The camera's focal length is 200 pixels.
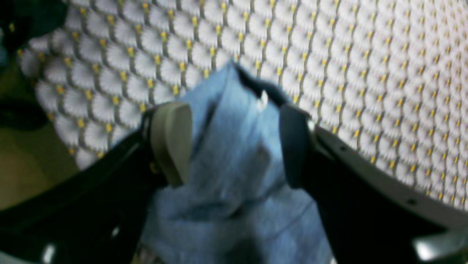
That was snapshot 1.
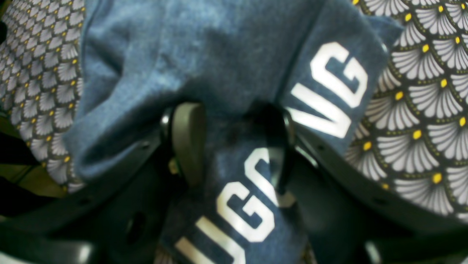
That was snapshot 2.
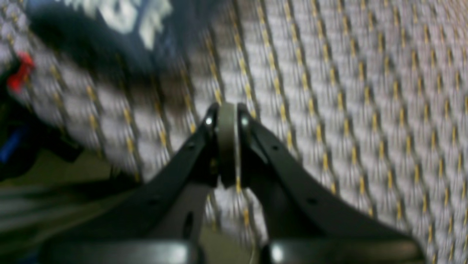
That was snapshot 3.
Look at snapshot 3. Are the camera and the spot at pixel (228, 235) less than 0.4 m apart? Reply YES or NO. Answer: YES
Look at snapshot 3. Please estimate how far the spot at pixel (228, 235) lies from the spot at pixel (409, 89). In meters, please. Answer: 0.218
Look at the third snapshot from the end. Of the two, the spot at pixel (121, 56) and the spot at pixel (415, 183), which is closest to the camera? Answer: spot at pixel (121, 56)
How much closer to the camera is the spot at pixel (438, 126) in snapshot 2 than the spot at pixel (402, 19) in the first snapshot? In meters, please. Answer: 0.160
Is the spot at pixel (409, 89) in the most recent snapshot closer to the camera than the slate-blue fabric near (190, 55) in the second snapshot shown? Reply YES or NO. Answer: NO
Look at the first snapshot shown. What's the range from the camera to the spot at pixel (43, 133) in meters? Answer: 0.830
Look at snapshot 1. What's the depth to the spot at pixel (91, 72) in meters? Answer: 0.207
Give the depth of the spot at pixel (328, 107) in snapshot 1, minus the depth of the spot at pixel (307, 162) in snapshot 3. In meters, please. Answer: 0.068
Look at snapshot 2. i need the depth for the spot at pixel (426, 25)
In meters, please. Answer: 0.134
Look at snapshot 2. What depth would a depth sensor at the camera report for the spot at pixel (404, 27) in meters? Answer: 0.137
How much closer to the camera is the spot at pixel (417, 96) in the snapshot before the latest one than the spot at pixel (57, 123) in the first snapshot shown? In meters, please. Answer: 0.074
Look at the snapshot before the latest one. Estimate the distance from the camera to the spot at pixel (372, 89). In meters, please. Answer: 0.118
